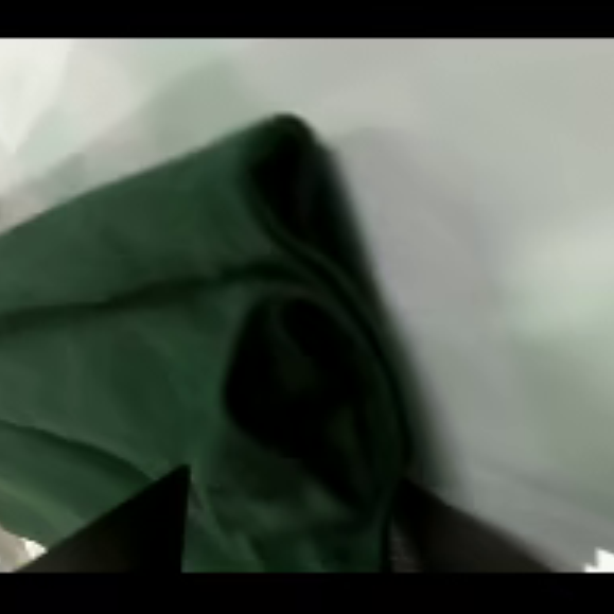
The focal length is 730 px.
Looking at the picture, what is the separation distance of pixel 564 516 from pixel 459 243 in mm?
59

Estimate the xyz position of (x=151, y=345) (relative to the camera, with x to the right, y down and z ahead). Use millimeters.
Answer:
(-46, 11, 215)

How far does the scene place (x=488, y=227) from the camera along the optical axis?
0.131 meters

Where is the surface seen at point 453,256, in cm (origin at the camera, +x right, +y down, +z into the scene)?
(2.7, -0.9, 13.9)

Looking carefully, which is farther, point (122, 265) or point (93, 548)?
point (122, 265)

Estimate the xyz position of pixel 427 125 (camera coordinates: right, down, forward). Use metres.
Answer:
(0.021, -0.032, 0.132)

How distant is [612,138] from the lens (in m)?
0.111

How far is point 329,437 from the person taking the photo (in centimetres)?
17.6

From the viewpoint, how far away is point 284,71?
5.88 inches

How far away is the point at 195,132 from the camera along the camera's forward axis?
17.7 cm

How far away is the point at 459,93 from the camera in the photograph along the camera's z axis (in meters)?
0.125

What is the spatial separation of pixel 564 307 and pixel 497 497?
0.050 metres

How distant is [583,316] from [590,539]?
1.89 inches

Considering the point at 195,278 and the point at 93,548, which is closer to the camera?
the point at 93,548

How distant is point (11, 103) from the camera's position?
0.234 m

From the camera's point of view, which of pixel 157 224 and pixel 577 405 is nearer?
pixel 577 405

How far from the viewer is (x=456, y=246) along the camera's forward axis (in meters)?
0.138

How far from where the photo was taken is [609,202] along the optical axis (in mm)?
115

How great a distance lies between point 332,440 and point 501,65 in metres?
0.094

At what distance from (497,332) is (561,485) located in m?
0.033
